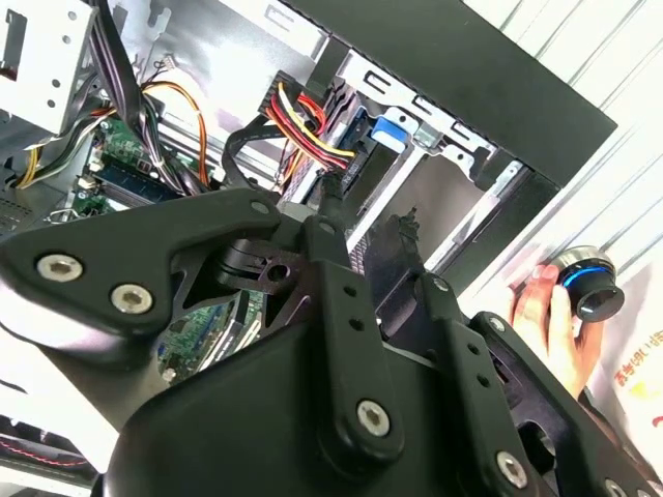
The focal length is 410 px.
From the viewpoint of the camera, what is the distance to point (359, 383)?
0.068m

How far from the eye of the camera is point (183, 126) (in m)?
0.348

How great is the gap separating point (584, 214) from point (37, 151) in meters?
0.493

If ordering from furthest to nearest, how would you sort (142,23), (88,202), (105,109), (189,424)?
(88,202)
(105,109)
(142,23)
(189,424)

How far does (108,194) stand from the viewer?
354 millimetres

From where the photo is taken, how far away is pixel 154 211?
0.088 m

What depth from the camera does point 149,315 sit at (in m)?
0.066

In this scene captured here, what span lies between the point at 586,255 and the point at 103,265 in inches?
17.85

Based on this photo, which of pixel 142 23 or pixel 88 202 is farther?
pixel 88 202

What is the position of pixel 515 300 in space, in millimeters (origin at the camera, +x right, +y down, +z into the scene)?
(202, 59, 445)

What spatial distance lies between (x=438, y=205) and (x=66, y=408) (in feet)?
0.840

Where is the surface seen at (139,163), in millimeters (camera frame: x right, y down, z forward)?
(-159, -70, 342)

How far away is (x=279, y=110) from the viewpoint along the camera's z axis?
0.207m

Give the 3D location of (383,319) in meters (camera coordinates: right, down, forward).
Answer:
(0.017, 0.023, 0.128)

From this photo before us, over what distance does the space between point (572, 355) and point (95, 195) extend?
0.474 metres

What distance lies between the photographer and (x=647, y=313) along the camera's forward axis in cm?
53.6

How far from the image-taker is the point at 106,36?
0.197 metres

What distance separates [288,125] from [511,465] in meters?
0.175

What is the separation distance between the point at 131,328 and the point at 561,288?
1.367 feet

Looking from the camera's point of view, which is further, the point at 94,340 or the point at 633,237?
the point at 633,237

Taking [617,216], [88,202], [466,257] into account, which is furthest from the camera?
[617,216]

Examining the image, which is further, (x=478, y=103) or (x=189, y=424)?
(x=478, y=103)

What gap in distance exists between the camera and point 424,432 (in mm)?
74
